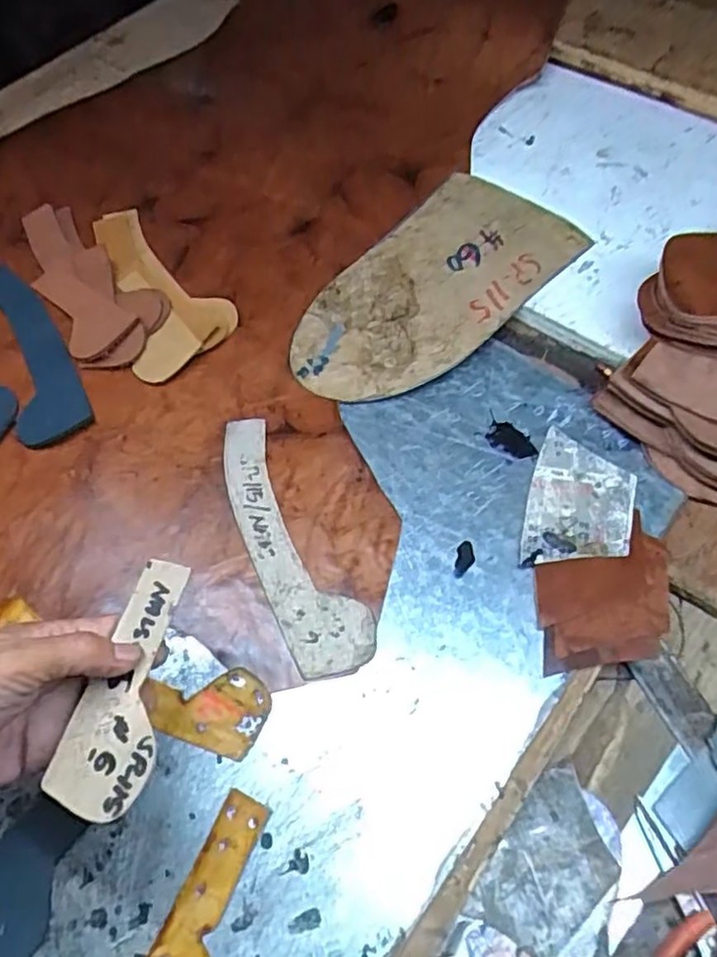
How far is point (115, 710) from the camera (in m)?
0.329
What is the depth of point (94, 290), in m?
0.567
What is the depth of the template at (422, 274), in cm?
57.2
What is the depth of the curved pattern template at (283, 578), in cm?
46.2
